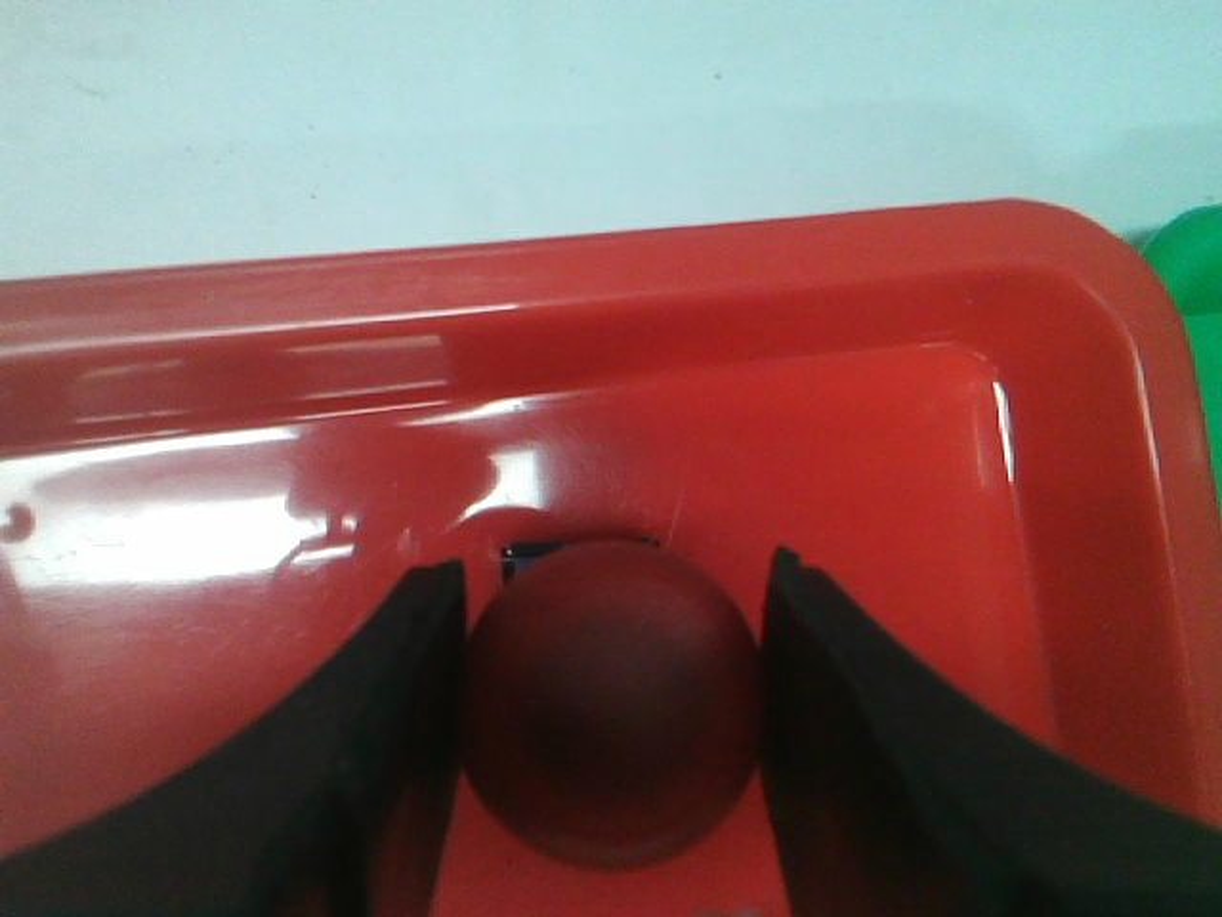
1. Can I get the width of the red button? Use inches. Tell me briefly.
I'd put it at 1.4 in.
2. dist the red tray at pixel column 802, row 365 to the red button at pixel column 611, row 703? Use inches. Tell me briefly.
I get 4.6 in.
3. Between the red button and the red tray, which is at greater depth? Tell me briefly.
I'd go with the red tray.
